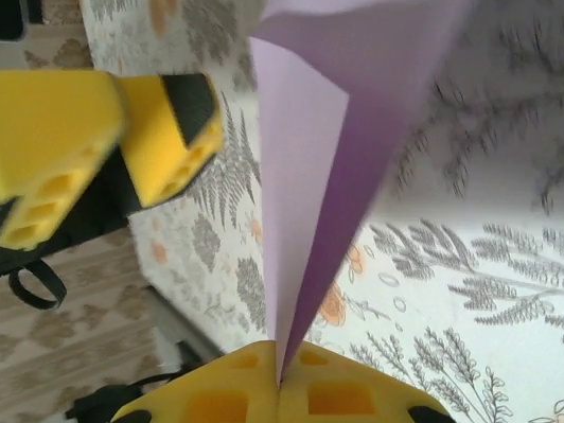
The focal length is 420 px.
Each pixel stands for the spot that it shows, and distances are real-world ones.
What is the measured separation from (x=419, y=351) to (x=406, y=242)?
0.159 feet

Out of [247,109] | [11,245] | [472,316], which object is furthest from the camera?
[247,109]

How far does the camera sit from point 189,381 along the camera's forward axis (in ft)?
0.23

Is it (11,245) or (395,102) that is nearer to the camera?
(11,245)

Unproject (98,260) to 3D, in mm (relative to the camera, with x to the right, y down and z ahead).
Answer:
(-318, 84, 707)

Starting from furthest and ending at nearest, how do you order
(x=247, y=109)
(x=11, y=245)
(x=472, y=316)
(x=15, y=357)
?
(x=15, y=357) > (x=247, y=109) > (x=472, y=316) > (x=11, y=245)

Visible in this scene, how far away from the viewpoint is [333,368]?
0.08 metres

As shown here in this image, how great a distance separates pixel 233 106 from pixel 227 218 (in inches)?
3.69

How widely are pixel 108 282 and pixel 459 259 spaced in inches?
27.15

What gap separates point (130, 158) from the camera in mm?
168

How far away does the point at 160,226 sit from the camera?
1.697 ft

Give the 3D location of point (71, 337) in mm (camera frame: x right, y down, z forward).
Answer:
(-359, 215, 699)

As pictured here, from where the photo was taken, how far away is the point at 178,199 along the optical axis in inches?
16.56

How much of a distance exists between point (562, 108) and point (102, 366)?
796 millimetres

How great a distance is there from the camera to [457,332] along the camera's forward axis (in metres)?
0.16

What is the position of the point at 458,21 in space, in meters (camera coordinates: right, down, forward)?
(0.053, -0.057, 0.124)

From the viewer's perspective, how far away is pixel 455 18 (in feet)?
0.41

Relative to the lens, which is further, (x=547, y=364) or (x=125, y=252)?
(x=125, y=252)

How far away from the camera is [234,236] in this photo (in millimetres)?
318

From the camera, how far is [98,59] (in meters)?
0.59

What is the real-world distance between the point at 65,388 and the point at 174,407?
30.71 inches

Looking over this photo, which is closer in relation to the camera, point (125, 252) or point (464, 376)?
point (464, 376)

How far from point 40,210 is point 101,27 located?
50.3cm
